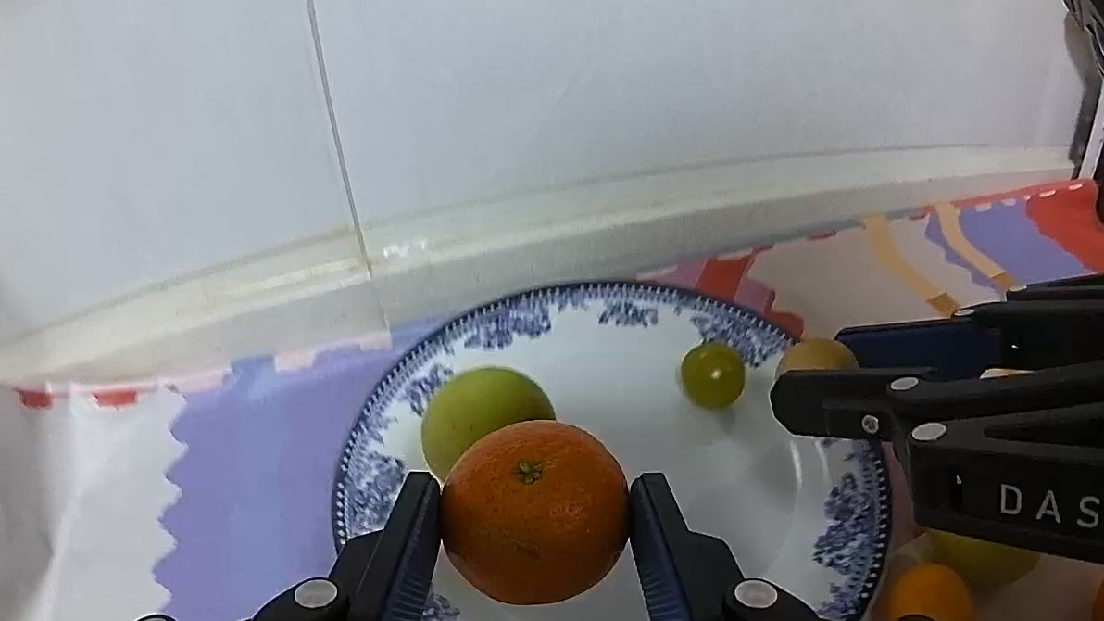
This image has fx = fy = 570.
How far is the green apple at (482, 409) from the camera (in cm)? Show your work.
True size ≈ 4.5 cm
Endpoints: (421, 442), (533, 382)
Apparent size = √((533 − 421)² + (442 − 382)²) = 127 px
Distance from the camera = focal length × true size ÷ apparent size = 570 × 4.5 ÷ 127 = 20.2 cm
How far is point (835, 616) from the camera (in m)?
0.151
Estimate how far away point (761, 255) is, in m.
0.315
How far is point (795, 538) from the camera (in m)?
0.184
